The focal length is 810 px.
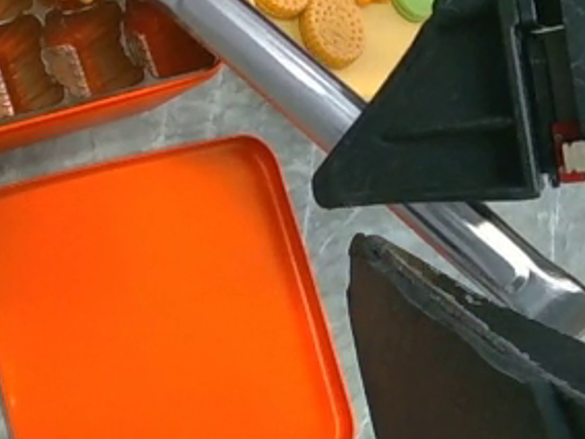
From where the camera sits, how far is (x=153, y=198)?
0.41m

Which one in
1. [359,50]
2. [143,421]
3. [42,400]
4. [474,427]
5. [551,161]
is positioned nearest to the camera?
[474,427]

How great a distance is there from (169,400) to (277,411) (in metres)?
0.07

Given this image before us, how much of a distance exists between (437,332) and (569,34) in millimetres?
163

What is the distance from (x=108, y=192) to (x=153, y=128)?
0.05 metres

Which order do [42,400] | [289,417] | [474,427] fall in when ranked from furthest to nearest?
1. [289,417]
2. [42,400]
3. [474,427]

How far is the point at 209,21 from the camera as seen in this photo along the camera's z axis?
12.17 inches

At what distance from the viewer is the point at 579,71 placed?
247mm

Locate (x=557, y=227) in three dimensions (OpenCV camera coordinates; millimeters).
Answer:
(191, 4, 636)

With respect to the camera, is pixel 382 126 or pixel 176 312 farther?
pixel 176 312

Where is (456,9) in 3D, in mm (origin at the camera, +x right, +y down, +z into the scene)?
(50, -66, 259)

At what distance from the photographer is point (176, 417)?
0.40 meters

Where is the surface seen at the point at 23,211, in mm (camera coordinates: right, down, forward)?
(-125, -3, 362)

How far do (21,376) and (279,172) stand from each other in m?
0.18

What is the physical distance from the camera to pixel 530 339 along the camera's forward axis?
103 millimetres

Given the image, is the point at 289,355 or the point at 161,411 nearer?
the point at 161,411

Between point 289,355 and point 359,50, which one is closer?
point 289,355

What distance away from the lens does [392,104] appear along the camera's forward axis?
27.9cm

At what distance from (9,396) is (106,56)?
0.16m

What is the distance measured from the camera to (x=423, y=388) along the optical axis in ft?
0.38

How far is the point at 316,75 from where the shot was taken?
30.4 cm

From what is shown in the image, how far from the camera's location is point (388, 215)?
52.3 centimetres

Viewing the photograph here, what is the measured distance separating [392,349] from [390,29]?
0.45m
